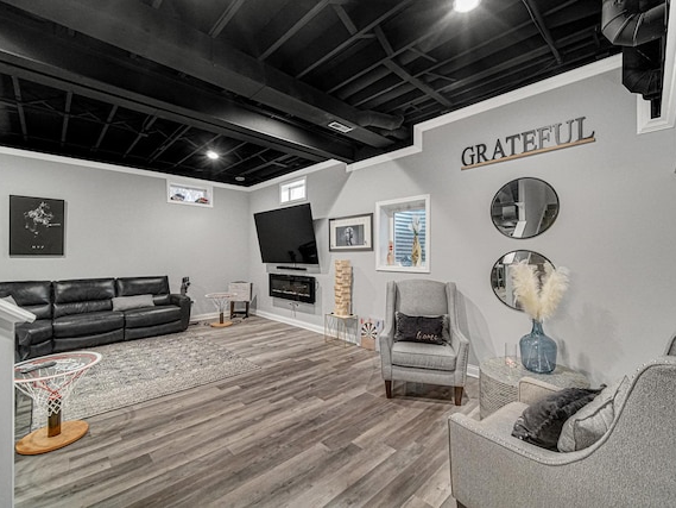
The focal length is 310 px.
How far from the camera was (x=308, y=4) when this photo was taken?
88.7 inches

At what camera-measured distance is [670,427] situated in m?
0.88

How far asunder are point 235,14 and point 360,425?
11.3 feet

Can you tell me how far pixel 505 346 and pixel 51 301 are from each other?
6530 mm

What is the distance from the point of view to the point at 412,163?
410cm

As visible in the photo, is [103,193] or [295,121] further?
[103,193]

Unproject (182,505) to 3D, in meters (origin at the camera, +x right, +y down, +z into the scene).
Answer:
(-0.89, 1.44, 1.80)

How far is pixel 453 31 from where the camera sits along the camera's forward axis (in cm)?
244

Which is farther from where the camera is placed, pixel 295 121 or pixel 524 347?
pixel 295 121

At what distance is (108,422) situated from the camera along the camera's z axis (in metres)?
2.68

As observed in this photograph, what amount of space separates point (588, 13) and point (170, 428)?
456cm

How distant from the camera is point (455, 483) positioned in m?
1.51

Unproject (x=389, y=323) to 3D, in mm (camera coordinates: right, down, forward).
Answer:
(567, 755, 3343)

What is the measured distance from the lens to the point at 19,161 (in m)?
4.96

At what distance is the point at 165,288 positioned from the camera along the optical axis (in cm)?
605

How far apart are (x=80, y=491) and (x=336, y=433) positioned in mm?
1649

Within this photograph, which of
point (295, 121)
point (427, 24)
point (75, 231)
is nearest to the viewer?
point (427, 24)

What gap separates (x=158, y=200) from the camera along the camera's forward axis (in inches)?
246

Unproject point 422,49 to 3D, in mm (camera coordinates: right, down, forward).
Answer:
(740, -1781, 2648)

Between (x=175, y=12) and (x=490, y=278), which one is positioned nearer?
(x=175, y=12)

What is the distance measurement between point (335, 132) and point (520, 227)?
2.63 m

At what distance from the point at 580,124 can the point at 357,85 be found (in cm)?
218

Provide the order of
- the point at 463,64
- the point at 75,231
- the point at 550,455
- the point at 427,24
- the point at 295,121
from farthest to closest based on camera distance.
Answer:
the point at 75,231 > the point at 295,121 > the point at 463,64 > the point at 427,24 > the point at 550,455
